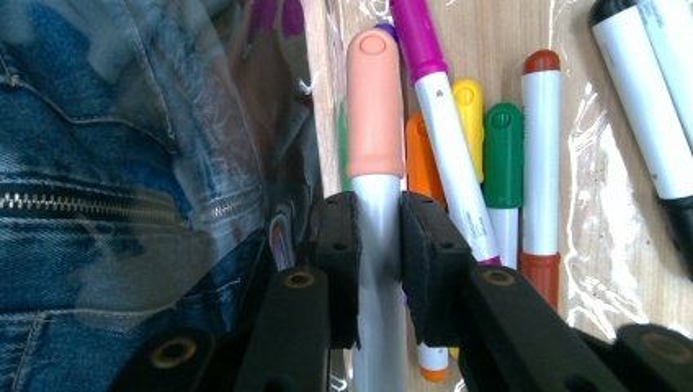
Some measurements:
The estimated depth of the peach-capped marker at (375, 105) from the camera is 111 mm.
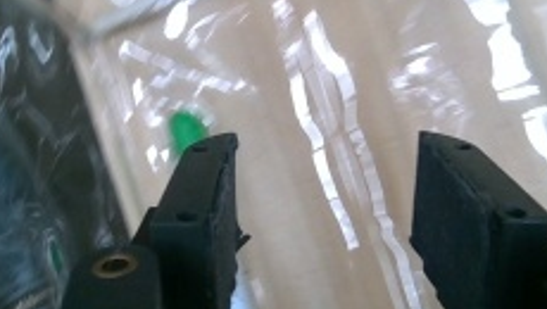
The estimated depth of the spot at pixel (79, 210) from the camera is 290 mm.
